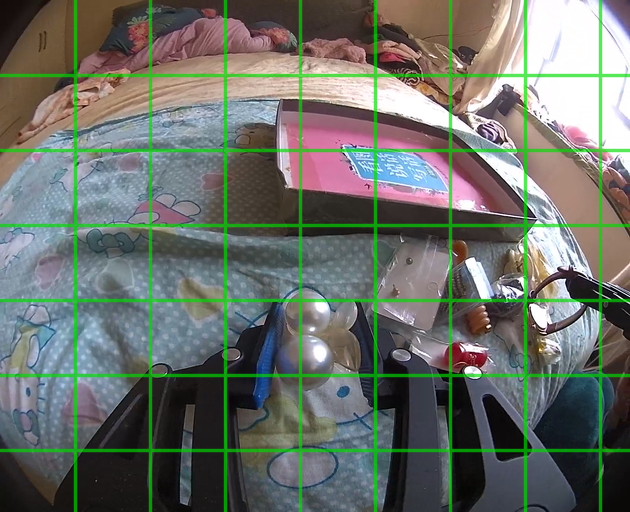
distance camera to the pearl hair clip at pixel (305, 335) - 9.9 centimetres.
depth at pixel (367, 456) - 9.2 centimetres.
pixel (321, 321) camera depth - 10.6 centimetres.
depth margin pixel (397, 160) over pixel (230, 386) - 20.5 centimetres.
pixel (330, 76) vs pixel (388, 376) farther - Pixel (330, 76).
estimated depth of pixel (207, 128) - 26.5 centimetres.
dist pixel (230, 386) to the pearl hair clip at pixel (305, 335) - 4.1 centimetres.
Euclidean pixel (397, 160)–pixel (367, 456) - 29.4 centimetres.
